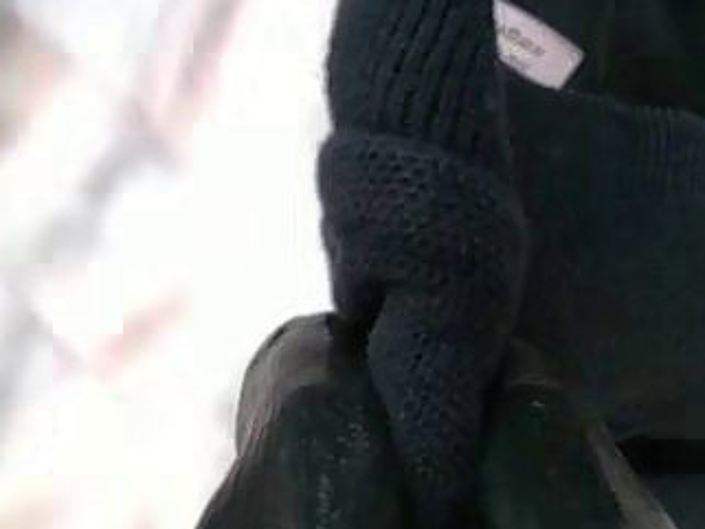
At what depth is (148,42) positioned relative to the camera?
1124 millimetres

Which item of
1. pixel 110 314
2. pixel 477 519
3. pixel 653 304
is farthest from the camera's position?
pixel 110 314

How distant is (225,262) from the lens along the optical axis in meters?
0.986

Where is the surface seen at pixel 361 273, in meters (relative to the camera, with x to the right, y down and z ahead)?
(0.001, 0.001, 0.072)

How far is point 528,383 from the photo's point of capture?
2.72 inches

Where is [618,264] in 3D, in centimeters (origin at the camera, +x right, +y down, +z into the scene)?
(3.3, 0.0, 11.1)

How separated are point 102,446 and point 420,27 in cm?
98.8

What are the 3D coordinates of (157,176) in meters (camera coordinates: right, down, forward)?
(-0.233, -0.105, 1.059)

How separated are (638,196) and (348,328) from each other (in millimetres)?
51

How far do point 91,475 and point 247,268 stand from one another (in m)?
0.293

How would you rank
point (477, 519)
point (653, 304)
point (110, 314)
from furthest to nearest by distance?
point (110, 314) > point (653, 304) > point (477, 519)

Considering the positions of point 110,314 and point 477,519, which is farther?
point 110,314

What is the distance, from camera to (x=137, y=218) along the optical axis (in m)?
1.056

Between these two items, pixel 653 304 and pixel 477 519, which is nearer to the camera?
pixel 477 519

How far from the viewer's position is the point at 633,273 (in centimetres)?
11.2

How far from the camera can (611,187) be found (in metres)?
0.109

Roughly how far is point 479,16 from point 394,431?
0.110ft

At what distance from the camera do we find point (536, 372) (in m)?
0.071

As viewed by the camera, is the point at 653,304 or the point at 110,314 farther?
the point at 110,314

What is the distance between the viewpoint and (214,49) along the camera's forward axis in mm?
1073

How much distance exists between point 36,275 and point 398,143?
110.8 cm

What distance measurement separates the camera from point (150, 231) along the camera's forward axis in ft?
3.420

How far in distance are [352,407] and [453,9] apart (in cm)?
3.2
